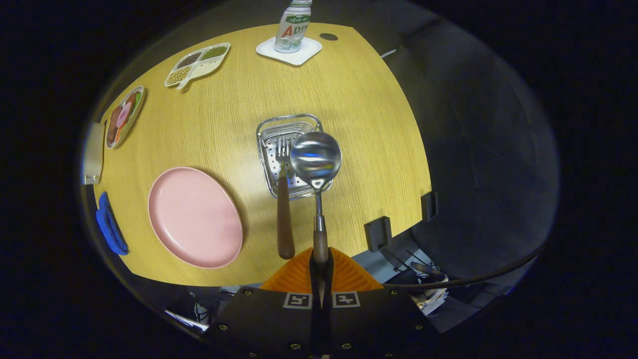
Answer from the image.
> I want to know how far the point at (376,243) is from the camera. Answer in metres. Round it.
0.30 metres.
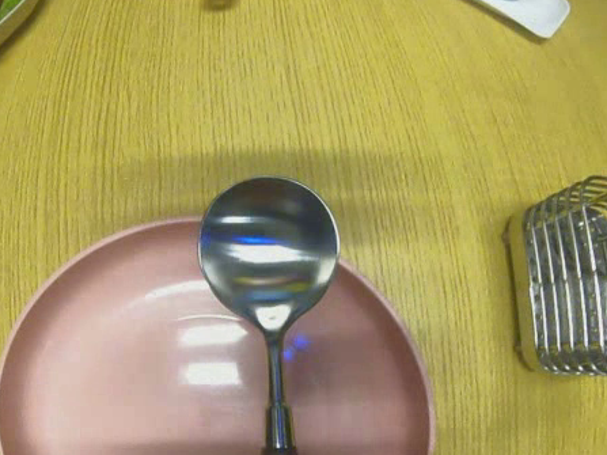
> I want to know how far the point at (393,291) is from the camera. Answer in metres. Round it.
0.21 metres.
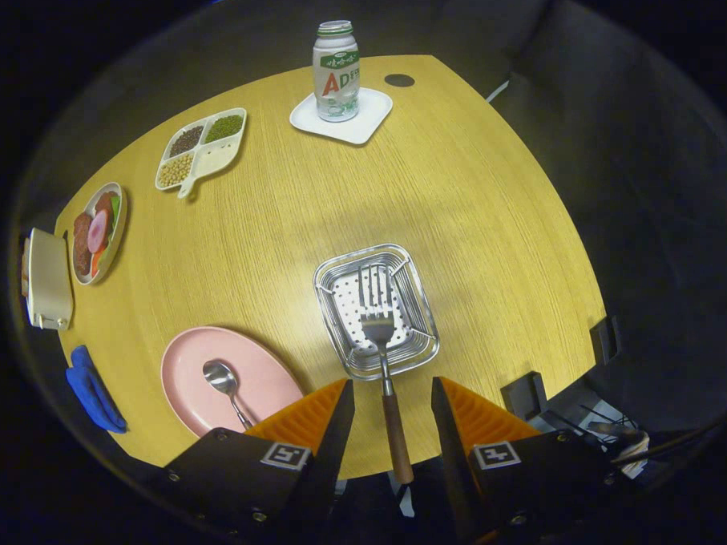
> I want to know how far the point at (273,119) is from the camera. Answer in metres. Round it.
0.34 metres.
